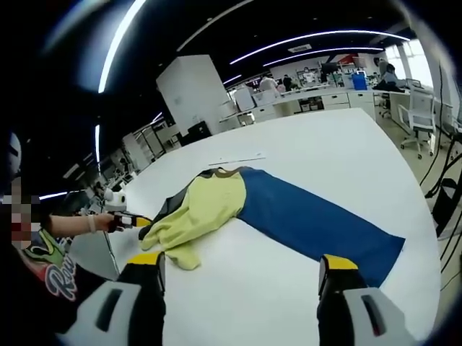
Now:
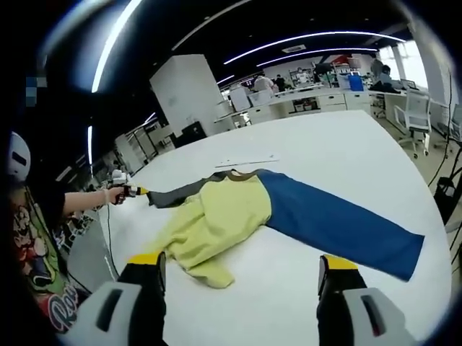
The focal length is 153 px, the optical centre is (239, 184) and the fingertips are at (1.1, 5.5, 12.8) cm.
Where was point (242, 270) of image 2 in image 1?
[209, 255]
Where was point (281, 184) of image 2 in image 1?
[259, 180]
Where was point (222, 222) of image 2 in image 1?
[199, 213]
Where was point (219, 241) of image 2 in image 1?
[191, 228]
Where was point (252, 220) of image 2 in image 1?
[224, 212]
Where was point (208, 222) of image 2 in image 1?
[189, 213]
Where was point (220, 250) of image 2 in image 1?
[193, 237]
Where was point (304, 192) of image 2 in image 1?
[280, 188]
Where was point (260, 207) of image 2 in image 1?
[235, 200]
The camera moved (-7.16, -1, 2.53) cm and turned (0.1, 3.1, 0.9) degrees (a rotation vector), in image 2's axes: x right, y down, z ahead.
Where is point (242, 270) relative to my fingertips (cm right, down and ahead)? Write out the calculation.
Match in image 1: (209, 255)
Lens distortion: too large to triangulate
Depth ~ 22.3 cm
Right of the camera ~ 0.4 cm
Down from the camera ~ 14.3 cm
From the fingertips = (right, down, depth) - fingertips = (0.4, 14.3, 22.3) - (1.1, 5.5, 12.8) = (-0.7, 8.8, 9.5) cm
Between the fingers? no
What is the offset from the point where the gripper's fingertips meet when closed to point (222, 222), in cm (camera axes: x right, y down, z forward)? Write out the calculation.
Match in image 1: (199, 213)
Lens distortion: too large to triangulate
Depth ~ 31.2 cm
Right of the camera ~ -3.6 cm
Down from the camera ~ 8.1 cm
From the fingertips = (right, down, depth) - fingertips = (-3.6, 8.1, 31.2) - (1.1, 5.5, 12.8) = (-4.7, 2.6, 18.4) cm
Between the fingers? no
